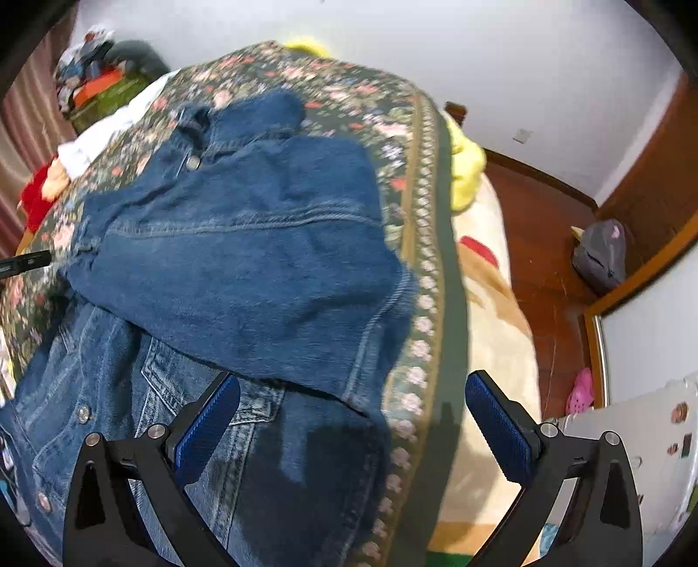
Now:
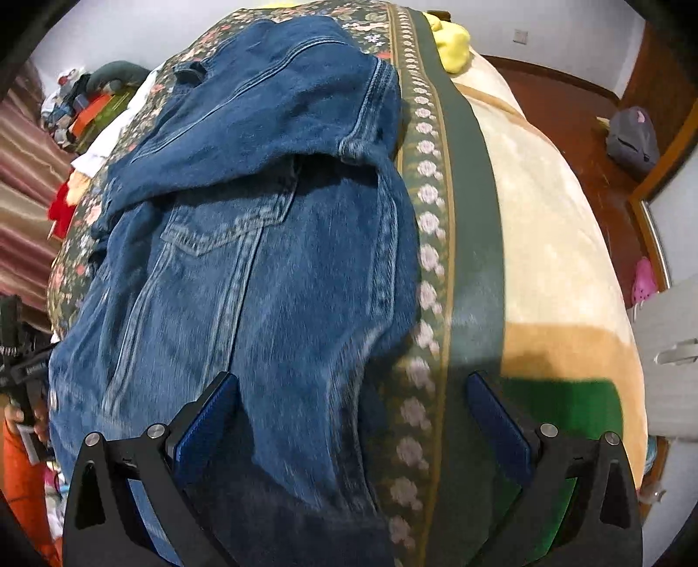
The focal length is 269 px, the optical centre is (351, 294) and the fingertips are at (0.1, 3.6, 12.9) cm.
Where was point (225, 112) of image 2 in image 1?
[222, 252]
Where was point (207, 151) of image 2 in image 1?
[199, 320]
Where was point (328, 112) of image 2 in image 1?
[337, 329]
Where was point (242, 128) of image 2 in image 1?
[243, 317]
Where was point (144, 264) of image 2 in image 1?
[129, 410]
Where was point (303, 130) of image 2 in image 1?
[309, 349]
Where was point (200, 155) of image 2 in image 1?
[191, 320]
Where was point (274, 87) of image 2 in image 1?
[283, 254]
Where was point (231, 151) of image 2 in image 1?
[229, 342]
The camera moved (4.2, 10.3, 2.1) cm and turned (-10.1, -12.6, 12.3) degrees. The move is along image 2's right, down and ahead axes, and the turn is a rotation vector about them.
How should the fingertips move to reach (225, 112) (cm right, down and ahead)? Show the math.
Same point in image 1: (222, 252)
Lens distortion: too large to triangulate
Depth ≈ 16.1 cm
Right of the camera ≈ -10.1 cm
Down from the camera ≈ -14.6 cm
From the fingertips = (right, down, depth) − fingertips = (-10.1, -14.6, 16.1) − (0.1, 3.6, 12.9) = (-10.2, -18.2, 3.2) cm
Is that point where the fingertips would close? no
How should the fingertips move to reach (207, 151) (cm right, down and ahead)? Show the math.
Same point in image 1: (199, 320)
Lens distortion: too large to triangulate
Depth ≈ 14.7 cm
Right of the camera ≈ -10.1 cm
Down from the camera ≈ -9.9 cm
From the fingertips = (right, down, depth) − fingertips = (-10.1, -9.9, 14.7) − (0.1, 3.6, 12.9) = (-10.2, -13.5, 1.8) cm
Is that point where the fingertips would close? no
